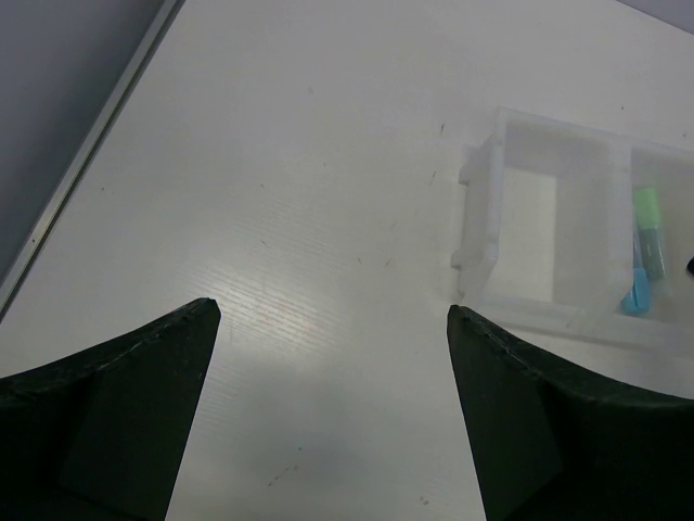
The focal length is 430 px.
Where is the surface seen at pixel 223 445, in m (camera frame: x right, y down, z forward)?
(-0.102, 0.150, 0.351)

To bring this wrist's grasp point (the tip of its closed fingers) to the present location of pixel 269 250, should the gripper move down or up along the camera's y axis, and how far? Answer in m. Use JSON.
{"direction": "up", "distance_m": 0.030}

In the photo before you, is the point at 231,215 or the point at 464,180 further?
the point at 464,180

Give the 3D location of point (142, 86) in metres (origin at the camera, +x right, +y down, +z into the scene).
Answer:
(-0.196, -0.171, 0.406)

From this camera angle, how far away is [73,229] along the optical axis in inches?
14.54

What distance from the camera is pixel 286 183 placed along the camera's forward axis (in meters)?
0.406

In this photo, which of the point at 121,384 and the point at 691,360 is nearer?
the point at 121,384

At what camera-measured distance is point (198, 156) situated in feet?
1.309

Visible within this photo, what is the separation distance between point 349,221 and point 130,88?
0.248 metres

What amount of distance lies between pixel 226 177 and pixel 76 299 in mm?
166

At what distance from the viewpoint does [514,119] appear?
0.370m

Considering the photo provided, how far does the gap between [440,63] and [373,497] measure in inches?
17.15

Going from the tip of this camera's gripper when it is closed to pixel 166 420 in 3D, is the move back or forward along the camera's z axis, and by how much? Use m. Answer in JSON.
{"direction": "back", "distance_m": 0.039}

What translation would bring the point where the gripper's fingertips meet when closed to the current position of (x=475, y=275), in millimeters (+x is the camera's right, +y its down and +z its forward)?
(114, -8, 209)

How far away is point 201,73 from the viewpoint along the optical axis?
1.368 feet

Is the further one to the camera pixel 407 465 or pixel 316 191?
pixel 316 191

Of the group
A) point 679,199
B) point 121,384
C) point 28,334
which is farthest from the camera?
point 679,199

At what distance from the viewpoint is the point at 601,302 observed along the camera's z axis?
362 millimetres

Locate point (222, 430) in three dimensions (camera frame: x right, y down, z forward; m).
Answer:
(-0.104, 0.138, 0.354)

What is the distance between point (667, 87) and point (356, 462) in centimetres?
55.0

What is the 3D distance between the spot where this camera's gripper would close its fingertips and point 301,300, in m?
0.239

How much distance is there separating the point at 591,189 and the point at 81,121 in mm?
494

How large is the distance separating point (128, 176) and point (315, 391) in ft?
0.842

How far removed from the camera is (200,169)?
0.396m

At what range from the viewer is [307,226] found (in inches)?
15.74

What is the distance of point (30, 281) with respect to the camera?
35.6 centimetres

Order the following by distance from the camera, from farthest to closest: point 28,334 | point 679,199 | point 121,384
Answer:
point 679,199 > point 28,334 > point 121,384
